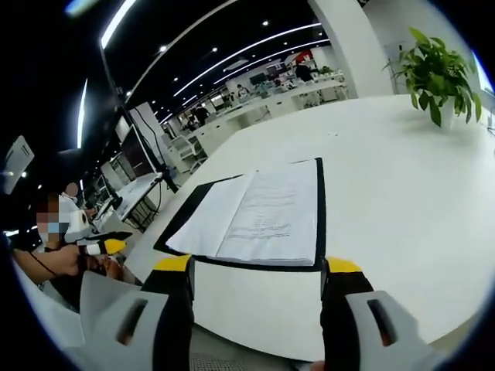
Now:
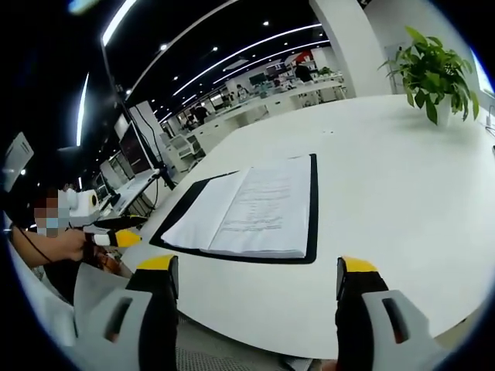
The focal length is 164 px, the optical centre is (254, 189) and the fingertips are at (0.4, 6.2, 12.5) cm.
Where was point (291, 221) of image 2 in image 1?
[299, 228]
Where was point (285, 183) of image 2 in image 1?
[292, 189]
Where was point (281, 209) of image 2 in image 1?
[289, 216]
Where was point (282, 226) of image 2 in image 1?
[291, 233]
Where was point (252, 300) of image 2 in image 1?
[262, 307]
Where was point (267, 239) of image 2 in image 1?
[276, 248]
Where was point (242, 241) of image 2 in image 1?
[250, 249]
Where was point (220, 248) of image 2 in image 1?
[228, 255]
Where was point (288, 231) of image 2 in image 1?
[297, 239]
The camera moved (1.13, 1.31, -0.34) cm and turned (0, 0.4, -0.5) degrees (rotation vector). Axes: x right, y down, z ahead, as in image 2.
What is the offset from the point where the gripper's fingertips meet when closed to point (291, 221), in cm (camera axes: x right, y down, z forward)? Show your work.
Same point in image 1: (299, 228)
Lens distortion: small
Without the rotation = (299, 228) rotated by (0, -0.4, 0.5) degrees = (297, 228)
Disparity in y = 228 - 221 = 7 px, too small to triangulate
Depth ~ 26.5 cm
Right of the camera ~ 6.2 cm
Down from the camera ~ 5.4 cm
From the fingertips = (right, down, depth) - fingertips = (6.2, 5.4, 26.5) - (0.4, 6.2, 12.5) = (5.8, -0.8, 14.0) cm
Between the fingers? no
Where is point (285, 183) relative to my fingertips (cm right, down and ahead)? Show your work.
Same point in image 1: (292, 189)
Lens distortion: small
Without the rotation = (292, 189) rotated by (0, -0.4, 0.5) degrees = (291, 189)
Disparity in x = 291 - 285 = 6 px, too small to triangulate
Depth ~ 36.7 cm
Right of the camera ~ 7.2 cm
Down from the camera ~ -1.3 cm
From the fingertips = (right, down, depth) - fingertips = (7.2, -1.3, 36.7) - (0.4, 6.2, 12.5) = (6.8, -7.5, 24.2) cm
Between the fingers? no
